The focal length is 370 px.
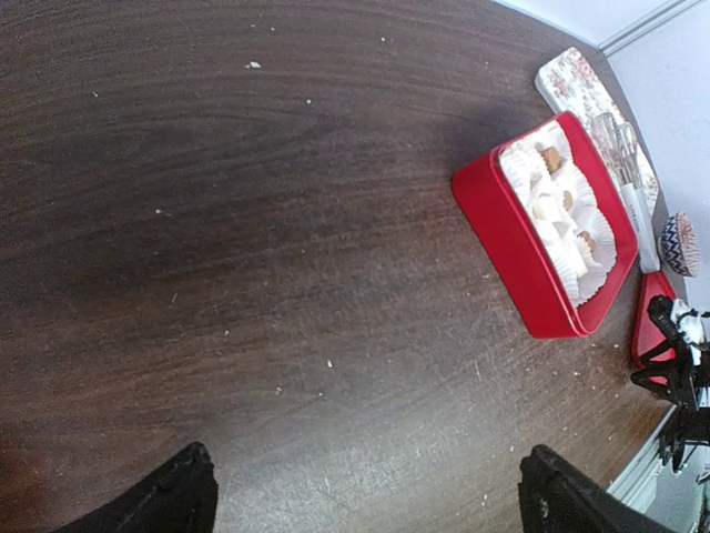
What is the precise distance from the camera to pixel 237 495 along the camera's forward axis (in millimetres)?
205

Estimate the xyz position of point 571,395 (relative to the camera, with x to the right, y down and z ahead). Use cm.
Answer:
(22.3, 12.7, 34.7)

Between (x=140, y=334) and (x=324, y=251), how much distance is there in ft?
0.443

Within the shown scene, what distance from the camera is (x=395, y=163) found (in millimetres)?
297

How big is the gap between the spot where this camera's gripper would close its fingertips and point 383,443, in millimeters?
173

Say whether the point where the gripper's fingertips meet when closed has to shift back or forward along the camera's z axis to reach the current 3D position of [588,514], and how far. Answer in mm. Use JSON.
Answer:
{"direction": "back", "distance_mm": 35}

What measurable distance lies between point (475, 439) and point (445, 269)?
14.6 centimetres

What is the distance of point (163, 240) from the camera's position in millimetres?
214

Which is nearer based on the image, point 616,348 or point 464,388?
point 464,388

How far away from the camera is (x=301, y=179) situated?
0.851 feet

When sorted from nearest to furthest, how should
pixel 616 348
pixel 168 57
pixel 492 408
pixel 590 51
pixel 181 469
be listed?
1. pixel 181 469
2. pixel 168 57
3. pixel 492 408
4. pixel 616 348
5. pixel 590 51

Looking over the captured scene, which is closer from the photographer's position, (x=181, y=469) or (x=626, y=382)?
(x=181, y=469)

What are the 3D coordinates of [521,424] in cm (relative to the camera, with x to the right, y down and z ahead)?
(14.7, 13.7, 31.1)

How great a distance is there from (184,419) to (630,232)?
47.5 cm

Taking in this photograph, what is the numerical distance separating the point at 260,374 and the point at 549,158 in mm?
357

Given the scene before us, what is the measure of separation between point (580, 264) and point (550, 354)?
0.328 ft

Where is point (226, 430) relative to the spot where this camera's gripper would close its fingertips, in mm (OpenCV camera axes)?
(-87, 42, 118)

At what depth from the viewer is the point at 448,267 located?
0.301 metres

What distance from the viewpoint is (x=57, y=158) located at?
18.7cm

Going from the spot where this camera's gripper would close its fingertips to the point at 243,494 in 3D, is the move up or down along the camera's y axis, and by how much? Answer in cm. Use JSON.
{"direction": "down", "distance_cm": 8.7}

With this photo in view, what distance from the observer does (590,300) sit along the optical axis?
1.104ft

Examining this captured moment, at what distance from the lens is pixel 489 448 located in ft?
0.957

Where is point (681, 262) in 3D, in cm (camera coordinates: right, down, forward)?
(51.0, -2.5, 45.3)

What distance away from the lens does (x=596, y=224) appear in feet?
1.245

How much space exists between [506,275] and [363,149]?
165mm

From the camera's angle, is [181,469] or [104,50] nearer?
[181,469]

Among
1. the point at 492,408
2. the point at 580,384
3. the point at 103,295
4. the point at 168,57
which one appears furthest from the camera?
the point at 580,384
